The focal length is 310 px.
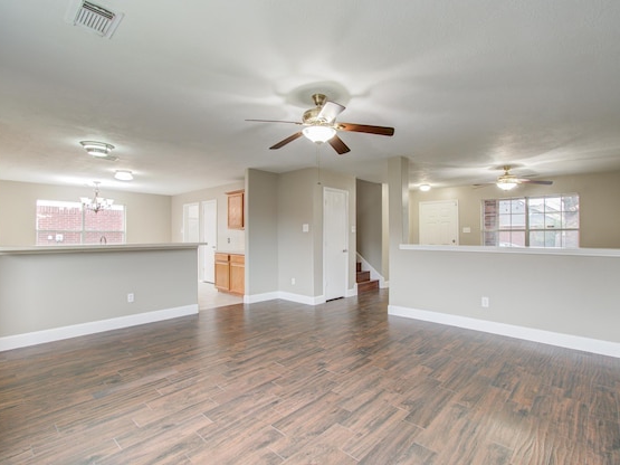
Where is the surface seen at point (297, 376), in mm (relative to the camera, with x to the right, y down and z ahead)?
(-101, 1275, 2794)

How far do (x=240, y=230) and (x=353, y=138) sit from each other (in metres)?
3.90

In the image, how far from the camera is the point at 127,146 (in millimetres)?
4437

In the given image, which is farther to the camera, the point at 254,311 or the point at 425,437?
the point at 254,311

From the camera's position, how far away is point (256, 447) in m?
1.87

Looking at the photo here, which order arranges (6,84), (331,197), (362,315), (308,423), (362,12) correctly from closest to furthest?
(362,12), (308,423), (6,84), (362,315), (331,197)

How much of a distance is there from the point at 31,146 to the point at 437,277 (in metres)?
5.91

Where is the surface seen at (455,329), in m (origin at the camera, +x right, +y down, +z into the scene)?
(1.94, 1.29, 4.09)

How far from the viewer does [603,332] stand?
3159mm

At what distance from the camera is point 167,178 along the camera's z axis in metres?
6.79

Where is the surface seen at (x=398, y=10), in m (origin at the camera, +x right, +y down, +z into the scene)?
(0.48, -1.19, 1.66)

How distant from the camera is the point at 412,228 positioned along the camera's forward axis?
8.71 metres

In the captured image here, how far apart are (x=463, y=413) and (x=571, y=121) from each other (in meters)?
3.18

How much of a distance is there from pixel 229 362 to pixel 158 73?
8.47ft

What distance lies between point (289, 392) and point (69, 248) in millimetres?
3275

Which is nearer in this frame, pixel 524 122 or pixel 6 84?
pixel 6 84

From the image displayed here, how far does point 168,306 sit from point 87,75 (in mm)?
3317

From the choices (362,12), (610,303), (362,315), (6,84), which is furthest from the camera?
(362,315)

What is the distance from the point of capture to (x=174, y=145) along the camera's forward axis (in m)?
4.32

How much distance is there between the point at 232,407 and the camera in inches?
90.9

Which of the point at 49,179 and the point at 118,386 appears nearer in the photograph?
the point at 118,386

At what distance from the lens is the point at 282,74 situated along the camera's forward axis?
2352 mm

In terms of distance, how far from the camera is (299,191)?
5.90 m
